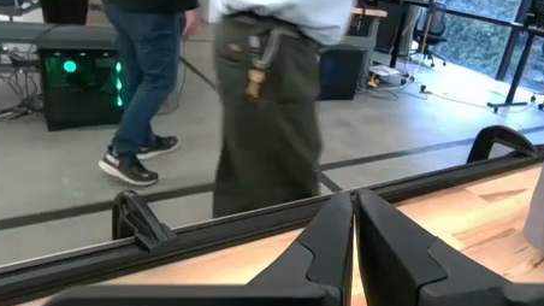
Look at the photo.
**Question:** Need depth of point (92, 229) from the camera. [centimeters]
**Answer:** Around 165.8 cm.

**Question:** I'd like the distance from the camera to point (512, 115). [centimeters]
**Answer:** I'd say 330.2 cm.

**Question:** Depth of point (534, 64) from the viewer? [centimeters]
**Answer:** Roughly 351.3 cm from the viewpoint.

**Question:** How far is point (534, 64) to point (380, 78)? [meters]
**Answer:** Roughly 1.580 m in a straight line.

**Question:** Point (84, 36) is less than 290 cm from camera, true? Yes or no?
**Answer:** yes

